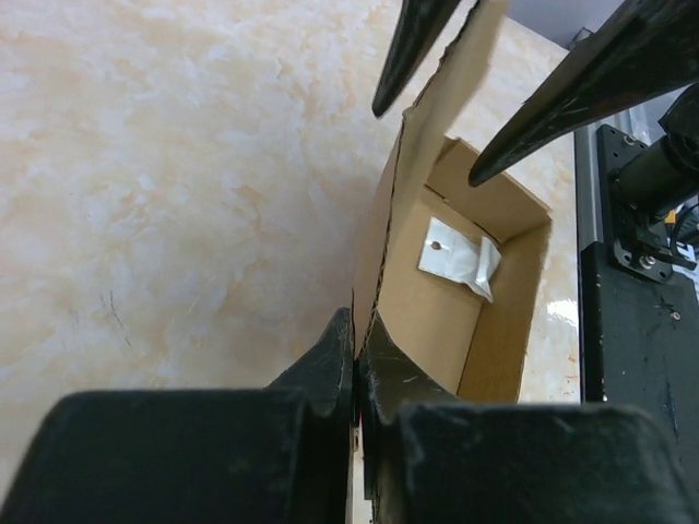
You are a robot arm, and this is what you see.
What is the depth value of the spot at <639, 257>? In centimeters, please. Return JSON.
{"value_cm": 39}
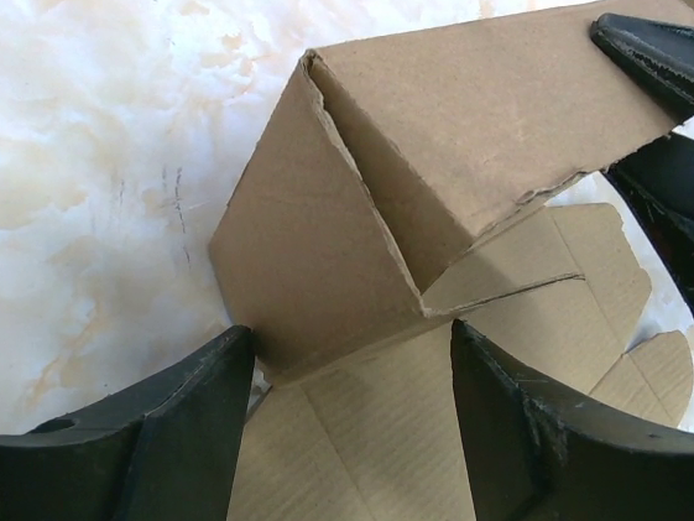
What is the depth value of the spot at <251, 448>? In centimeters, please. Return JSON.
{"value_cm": 15}
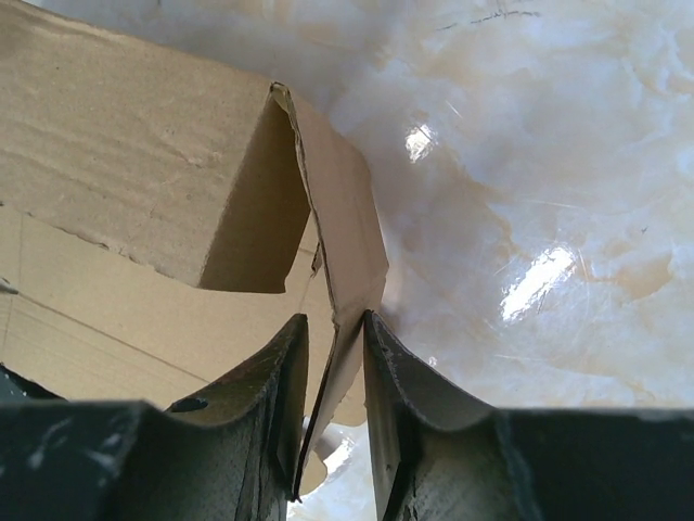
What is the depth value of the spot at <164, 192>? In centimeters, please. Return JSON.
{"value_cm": 10}
